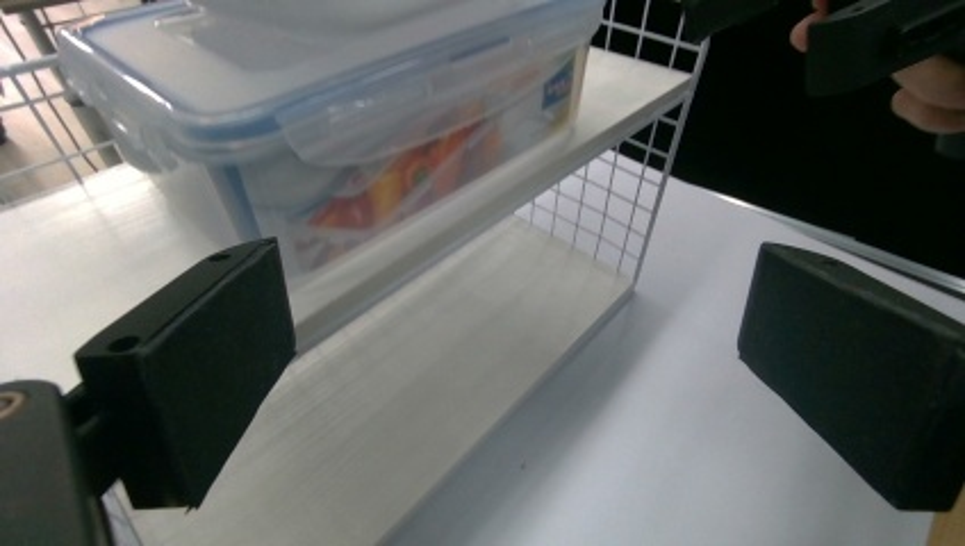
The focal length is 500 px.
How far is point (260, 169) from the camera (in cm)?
13.9
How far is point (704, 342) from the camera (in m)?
0.414
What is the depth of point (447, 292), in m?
0.432
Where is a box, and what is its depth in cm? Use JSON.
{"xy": [306, 114], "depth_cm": 13.4}
